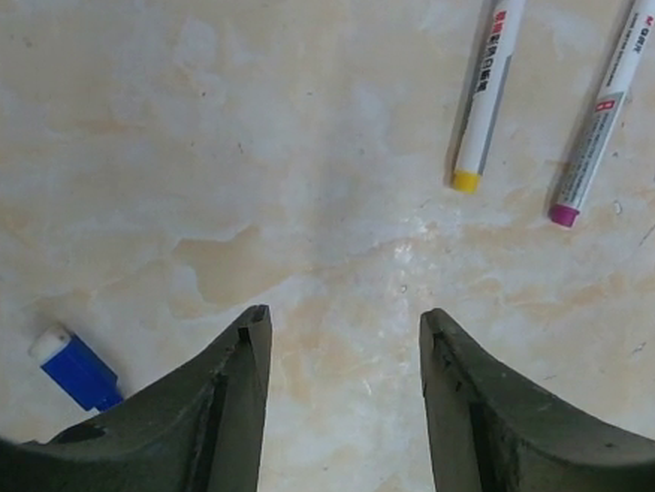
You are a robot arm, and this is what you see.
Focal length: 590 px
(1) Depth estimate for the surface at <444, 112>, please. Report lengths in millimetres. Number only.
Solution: 225
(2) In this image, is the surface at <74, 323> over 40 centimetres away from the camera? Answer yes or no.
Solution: no
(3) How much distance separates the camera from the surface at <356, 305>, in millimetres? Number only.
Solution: 231
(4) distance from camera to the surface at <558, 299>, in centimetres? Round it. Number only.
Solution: 25
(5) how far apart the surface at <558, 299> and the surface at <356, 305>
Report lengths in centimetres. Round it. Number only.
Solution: 9
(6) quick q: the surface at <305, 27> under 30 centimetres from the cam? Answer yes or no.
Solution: yes
